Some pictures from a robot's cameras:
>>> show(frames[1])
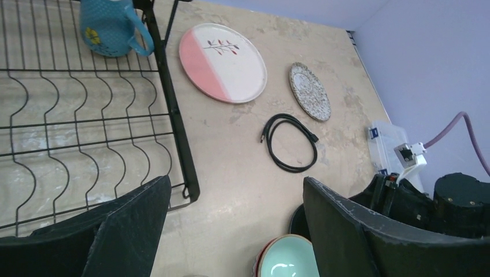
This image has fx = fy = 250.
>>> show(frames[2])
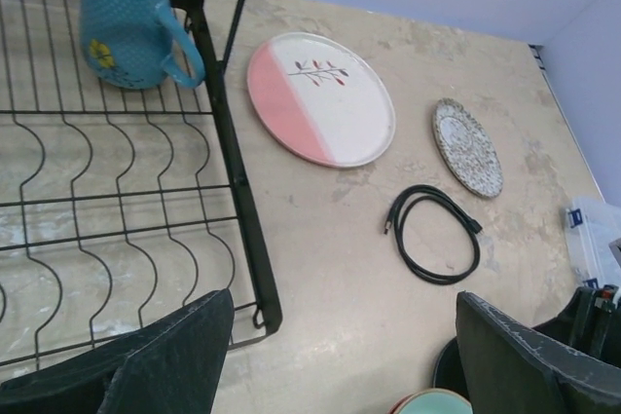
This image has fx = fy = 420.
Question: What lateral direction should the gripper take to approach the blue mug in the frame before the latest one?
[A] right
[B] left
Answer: B

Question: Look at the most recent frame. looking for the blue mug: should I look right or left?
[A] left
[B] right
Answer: A

